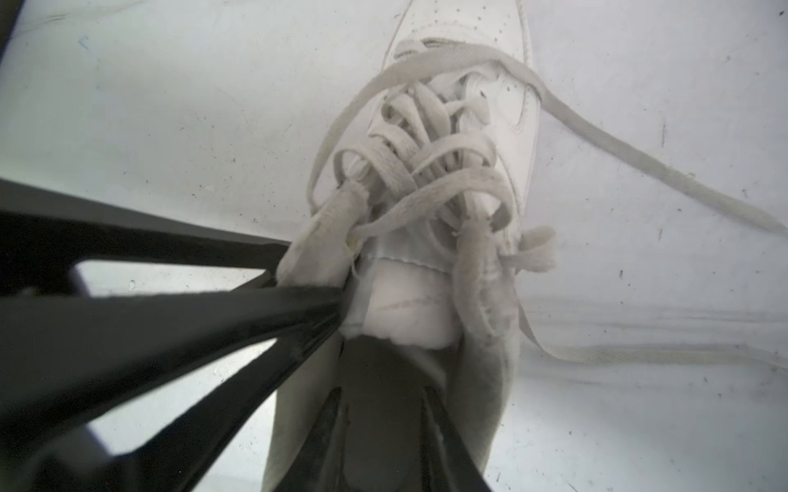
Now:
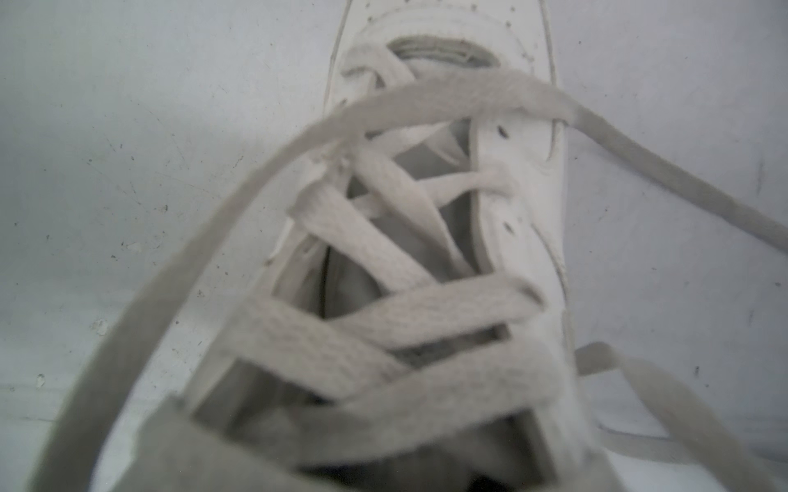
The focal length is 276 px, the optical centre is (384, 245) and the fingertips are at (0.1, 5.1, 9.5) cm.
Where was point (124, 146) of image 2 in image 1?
[207, 119]
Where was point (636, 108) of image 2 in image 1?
[573, 88]
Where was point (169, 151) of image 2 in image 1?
[239, 122]
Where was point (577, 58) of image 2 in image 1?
[535, 55]
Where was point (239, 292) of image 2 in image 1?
[285, 218]
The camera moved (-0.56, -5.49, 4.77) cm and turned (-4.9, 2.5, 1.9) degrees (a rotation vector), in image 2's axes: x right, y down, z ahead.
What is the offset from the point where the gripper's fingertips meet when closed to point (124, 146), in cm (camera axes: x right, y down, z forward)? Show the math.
Match in image 1: (207, 119)
Lens distortion: small, but non-square pixels can throw off triangulation
Depth ≈ 15.6 cm
Right of the camera ≈ -14.7 cm
Down from the camera ≈ -5.3 cm
From the fingertips = (right, down, depth) - fingertips = (-14.7, -5.3, 15.6) - (0.1, 5.1, 9.5) = (-14.8, -10.4, 6.1) cm
Would closing now pinch that exact spot? no
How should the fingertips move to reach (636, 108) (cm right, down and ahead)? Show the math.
Match in image 1: (573, 88)
Lens distortion: small
Corrected for the turn = (573, 88) rotated by (4.9, -2.5, -1.9) degrees = (560, 54)
Disparity in x = 560 - 636 = -76 px
Pixels from centre = 560 - 384 = 176 px
Depth = (focal length * move right - pixels from centre * move ahead) / disparity = (276 * (-0.56) - 176 * 4.77) / (-76) = (-154.56 - 839.52) / (-76) = -994.08 / (-76) = 13.1 cm
Right of the camera ≈ 12.1 cm
Down from the camera ≈ -6.1 cm
From the fingertips = (right, down, depth) - fingertips = (12.1, -6.1, 13.1) - (0.1, 5.1, 9.5) = (12.0, -11.2, 3.6) cm
Would closing now pinch that exact spot? no
